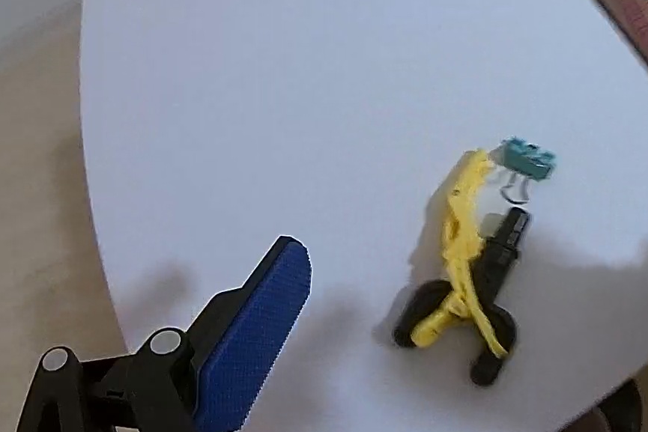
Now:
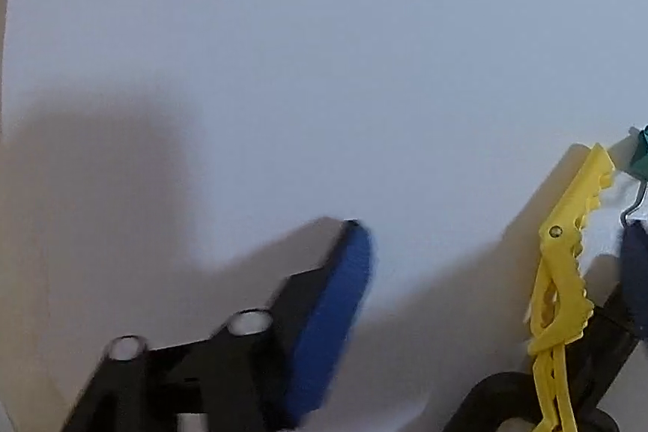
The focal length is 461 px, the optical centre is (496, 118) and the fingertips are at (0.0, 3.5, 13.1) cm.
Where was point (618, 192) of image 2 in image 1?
[497, 176]
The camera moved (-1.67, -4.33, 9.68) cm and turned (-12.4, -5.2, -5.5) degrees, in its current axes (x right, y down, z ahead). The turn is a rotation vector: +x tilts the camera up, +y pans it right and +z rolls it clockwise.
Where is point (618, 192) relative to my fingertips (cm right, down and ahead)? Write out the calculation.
In image 1: (497, 176)
Lens distortion: small
Corrected for the turn = (497, 176) rotated by (12.4, 5.2, 5.5) degrees = (538, 78)
Shift in y = 78 - 192 = -114 px
Pixels from centre = 78 - 118 = -40 px
Depth = (focal length * move down - pixels from centre * move ahead) / shift = (461 * (-4.33) - (-40) * 9.68) / (-114) = (-1996.13 - (-387.2)) / (-114) = -1608.93 / (-114) = 14.1 cm
Right of the camera ≈ 3.9 cm
Down from the camera ≈ 2.3 cm
From the fingertips = (right, down, depth) - fingertips = (3.9, 2.3, 14.1) - (0.0, 3.5, 13.1) = (3.9, -1.2, 1.0) cm
Would the fingertips close on that exact spot? maybe
